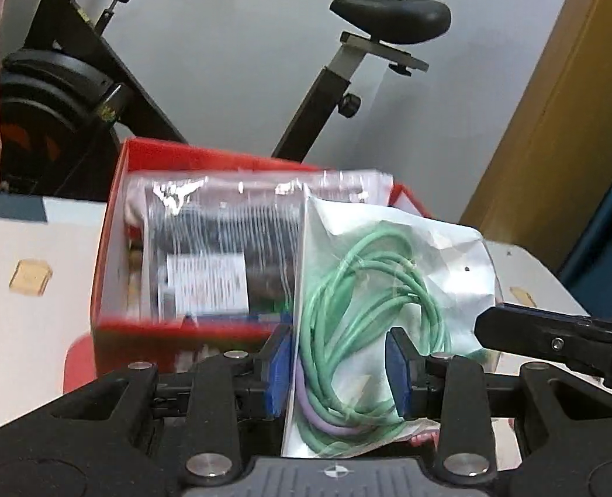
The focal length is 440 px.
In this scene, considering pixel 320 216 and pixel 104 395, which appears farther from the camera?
pixel 320 216

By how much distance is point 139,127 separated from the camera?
805 millimetres

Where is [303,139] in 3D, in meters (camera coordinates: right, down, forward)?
(-0.007, -0.230, 0.908)

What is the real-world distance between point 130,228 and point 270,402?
305 mm

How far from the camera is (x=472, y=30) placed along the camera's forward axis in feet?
2.659

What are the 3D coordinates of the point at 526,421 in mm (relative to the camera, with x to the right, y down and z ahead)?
(43, 35, 73)

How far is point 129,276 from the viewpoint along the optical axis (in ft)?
1.166

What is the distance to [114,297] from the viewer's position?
10.51 inches

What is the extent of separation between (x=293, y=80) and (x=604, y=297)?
0.902m

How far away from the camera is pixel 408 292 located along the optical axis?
0.167 meters

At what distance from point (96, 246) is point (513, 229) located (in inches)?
27.89

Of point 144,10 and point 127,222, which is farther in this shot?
point 144,10

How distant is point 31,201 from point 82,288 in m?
0.169

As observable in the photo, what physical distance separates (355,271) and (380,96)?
1108 mm

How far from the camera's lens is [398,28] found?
2.424 feet

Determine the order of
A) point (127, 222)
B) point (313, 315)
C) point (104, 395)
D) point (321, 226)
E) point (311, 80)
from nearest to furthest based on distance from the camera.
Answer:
point (104, 395) → point (313, 315) → point (321, 226) → point (127, 222) → point (311, 80)

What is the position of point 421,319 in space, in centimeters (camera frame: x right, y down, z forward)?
(4.6, 2.9, 16.8)

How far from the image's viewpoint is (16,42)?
815 mm

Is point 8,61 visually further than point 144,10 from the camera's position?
No

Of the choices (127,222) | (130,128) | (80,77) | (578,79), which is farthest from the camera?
(130,128)

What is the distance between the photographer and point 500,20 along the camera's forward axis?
726mm

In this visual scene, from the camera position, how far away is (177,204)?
375 mm

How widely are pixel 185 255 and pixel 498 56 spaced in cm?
70.9
